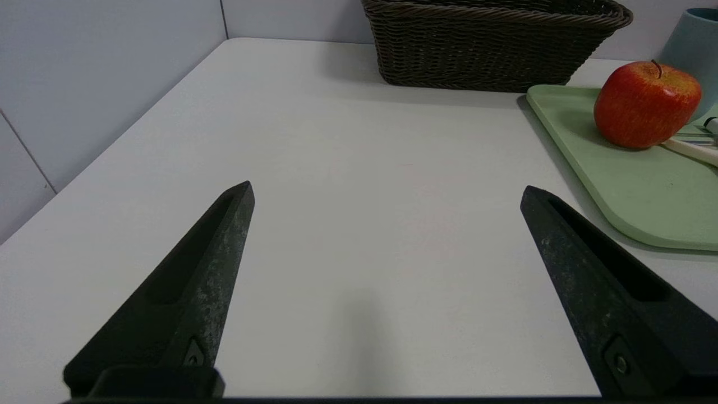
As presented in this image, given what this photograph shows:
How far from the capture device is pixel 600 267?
0.085m

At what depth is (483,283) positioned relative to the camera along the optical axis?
224mm

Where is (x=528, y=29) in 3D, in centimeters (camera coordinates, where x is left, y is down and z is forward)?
(-18.1, -18.6, 38.2)

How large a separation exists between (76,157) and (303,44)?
381 millimetres

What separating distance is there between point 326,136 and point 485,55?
0.214m

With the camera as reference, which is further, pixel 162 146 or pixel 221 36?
pixel 221 36

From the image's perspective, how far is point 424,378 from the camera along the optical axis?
17.8 cm

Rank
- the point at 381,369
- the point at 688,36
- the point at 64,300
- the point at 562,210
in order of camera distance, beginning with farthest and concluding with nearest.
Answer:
the point at 688,36 > the point at 64,300 > the point at 381,369 > the point at 562,210

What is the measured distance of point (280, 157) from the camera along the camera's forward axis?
324mm

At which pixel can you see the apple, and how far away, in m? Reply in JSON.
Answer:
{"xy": [646, 105], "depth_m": 0.318}

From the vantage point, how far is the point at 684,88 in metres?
0.310

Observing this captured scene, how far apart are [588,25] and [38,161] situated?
508mm

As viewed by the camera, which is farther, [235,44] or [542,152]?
[235,44]

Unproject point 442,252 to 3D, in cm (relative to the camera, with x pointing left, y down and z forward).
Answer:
(-5.6, 3.2, 24.2)

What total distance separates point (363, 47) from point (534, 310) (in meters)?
0.479

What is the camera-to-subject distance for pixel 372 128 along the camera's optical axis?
14.53 inches

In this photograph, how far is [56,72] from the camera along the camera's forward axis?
0.881ft

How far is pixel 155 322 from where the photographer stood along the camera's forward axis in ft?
0.228
